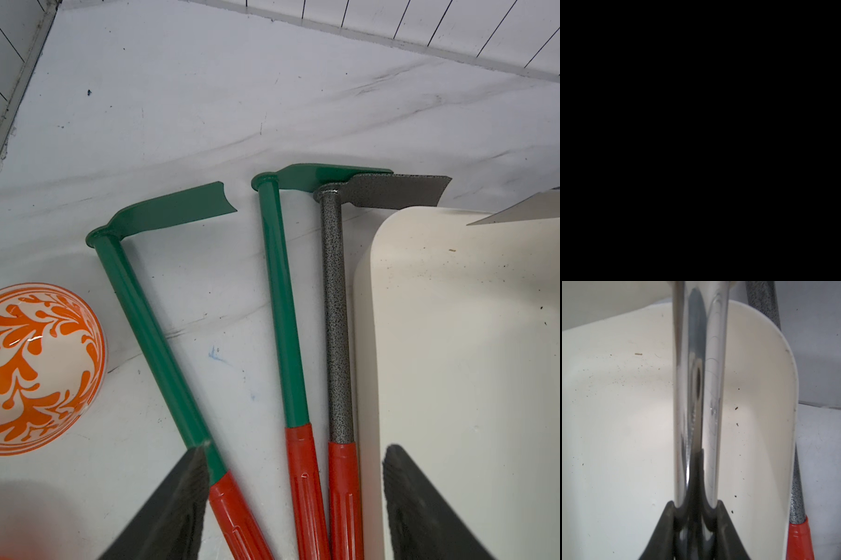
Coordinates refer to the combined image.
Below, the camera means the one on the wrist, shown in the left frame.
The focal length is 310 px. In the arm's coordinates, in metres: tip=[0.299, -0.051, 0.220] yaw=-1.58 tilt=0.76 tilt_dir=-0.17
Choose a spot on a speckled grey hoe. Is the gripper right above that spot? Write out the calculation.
Speckled grey hoe: at (337, 315)
Where the gripper would land: (247, 405)
Error right in the picture ~ 0.082 m
Error up in the picture ~ 0.077 m
Picture right, in the arm's axes = (cos(yaw), sin(yaw)) = (cos(-1.58), sin(-1.58)) = (-0.009, -1.000)
Picture up, in the arm's axes = (-sin(yaw), cos(yaw)) = (1.000, -0.009)
Move = error right * picture right + error up * picture up = 0.082 * (-0.009, -1.000) + 0.077 * (1.000, -0.009) = (0.076, -0.083) m
New position = tip + move = (0.299, -0.051) + (0.076, -0.083) = (0.375, -0.134) m
Distance to move = sqrt(0.076**2 + (-0.083)**2) = 0.113 m
Lined up (within 0.02 m)? 0.113 >= 0.02, so no
